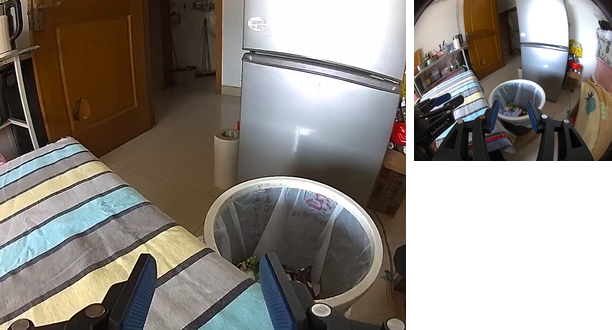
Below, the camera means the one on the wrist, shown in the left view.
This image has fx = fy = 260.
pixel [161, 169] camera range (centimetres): 136.8
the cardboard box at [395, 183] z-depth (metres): 0.922
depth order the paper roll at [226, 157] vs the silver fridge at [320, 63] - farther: paper roll
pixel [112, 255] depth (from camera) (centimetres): 23.2
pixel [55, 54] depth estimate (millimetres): 1071
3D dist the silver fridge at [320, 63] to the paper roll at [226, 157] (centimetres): 58.8
